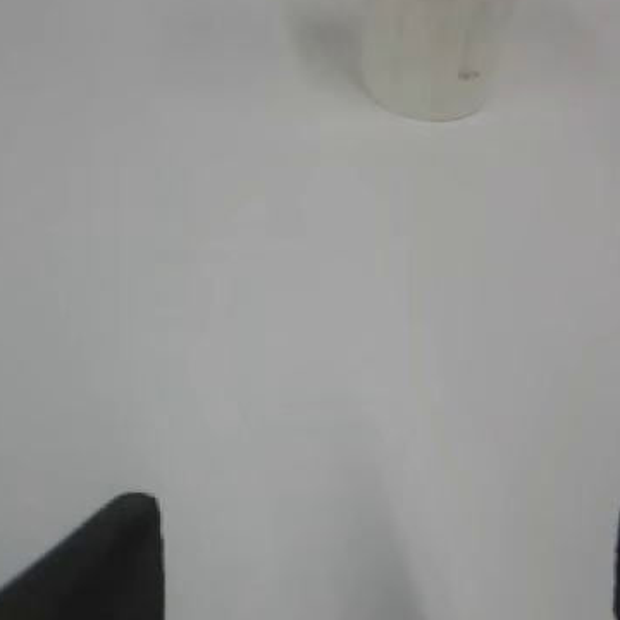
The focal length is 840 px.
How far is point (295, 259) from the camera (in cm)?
27.5
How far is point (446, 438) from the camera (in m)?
0.233
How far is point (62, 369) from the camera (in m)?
0.236
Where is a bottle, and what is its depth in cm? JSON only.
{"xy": [438, 2], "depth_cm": 29.6}
